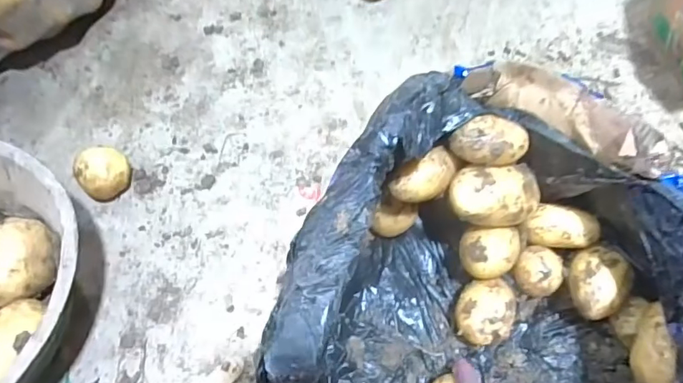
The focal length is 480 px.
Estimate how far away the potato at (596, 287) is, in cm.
55.4
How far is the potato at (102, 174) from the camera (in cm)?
66.3
